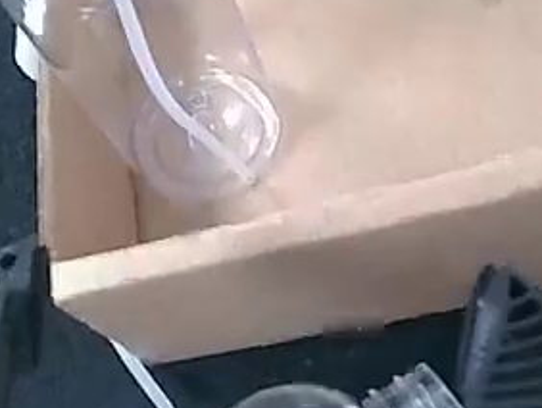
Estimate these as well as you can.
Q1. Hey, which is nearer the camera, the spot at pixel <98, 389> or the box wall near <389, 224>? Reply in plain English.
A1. The box wall near <389, 224>.

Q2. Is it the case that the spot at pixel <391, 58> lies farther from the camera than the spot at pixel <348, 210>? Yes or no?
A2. yes

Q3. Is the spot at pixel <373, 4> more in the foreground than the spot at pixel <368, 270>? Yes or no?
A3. no

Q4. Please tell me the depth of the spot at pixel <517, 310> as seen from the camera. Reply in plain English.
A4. About 4.6 inches.

